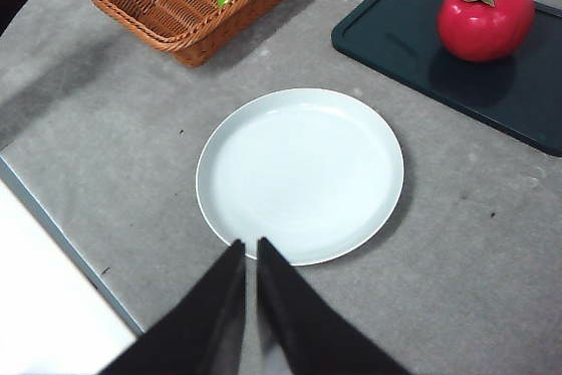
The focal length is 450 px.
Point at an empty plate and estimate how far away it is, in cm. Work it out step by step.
Position in the image: (251, 166)
Opposite edges: (204, 144), (396, 203)
Size in pixels = sqrt((396 - 204)^2 + (203 - 144)^2) = 201 px
Real size: about 18.4 cm
Depth = focal length * real size / size in pixels = 450 * 18.4 / 201 = 41.2 cm
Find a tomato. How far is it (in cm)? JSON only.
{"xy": [484, 17], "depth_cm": 39.8}
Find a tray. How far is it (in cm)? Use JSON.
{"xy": [391, 41], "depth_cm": 48.4}
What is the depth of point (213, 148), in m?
0.441
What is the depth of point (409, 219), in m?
0.372
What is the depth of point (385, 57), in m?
0.473
